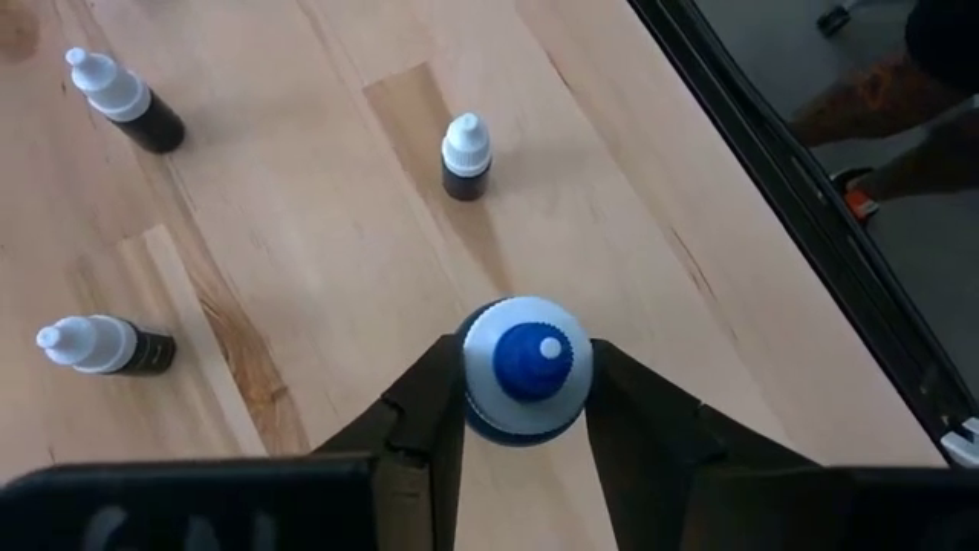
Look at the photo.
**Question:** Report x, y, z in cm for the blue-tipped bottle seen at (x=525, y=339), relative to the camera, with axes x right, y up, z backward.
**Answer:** (0.6, -1.0, -8.6)

